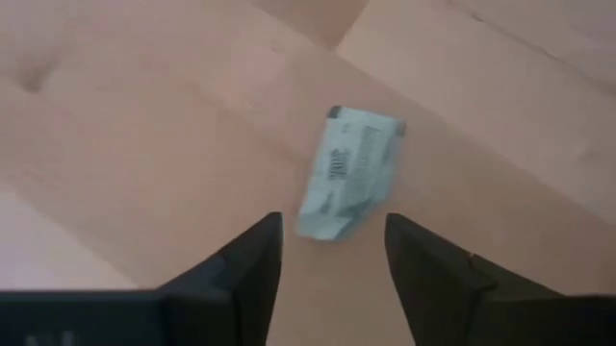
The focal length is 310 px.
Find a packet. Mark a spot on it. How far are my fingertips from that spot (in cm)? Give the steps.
Where the fingertips would meet: at (337, 226), depth ≈ 10.9 cm
Packet: at (348, 173), depth ≈ 13.8 cm
Ahead = object depth - fingertip depth = 13.8 - 10.9 = 2.9 cm
Right of the fingertips ≈ 0.8 cm
Down from the fingertips ≈ -1.8 cm
Distance = √(ahead² + right² + down²) = √(2.9² + 0.8² + (-1.8)²) = 3.5 cm
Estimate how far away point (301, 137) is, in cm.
14.8
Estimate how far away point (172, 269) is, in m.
0.157
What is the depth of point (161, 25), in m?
0.159
